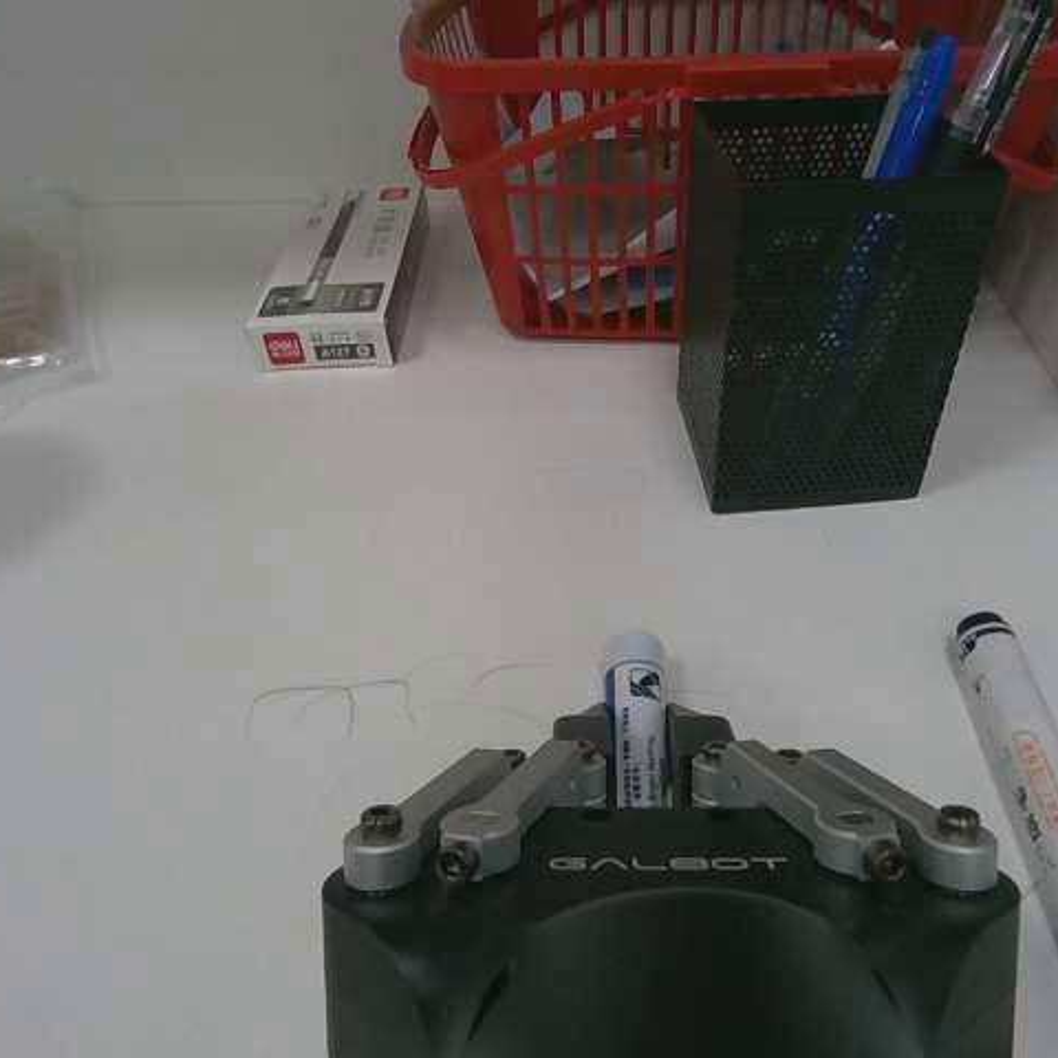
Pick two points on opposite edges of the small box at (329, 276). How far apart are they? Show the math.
Physical span ≈ 6.3 cm
Opposite edges: (270, 276), (415, 276)
Span in the image = 415 - 270 = 145 px
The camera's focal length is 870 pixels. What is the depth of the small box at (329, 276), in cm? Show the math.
Depth = focal length * physical span / span in the image = 870 * 6.3 / 145 = 37.8 cm
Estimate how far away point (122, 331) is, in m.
0.39
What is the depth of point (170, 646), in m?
0.25
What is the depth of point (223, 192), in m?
0.50
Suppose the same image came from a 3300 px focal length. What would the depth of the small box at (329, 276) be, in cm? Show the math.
Depth = focal length * physical span / span in the image = 3300 * 6.3 / 145 = 143.4 cm
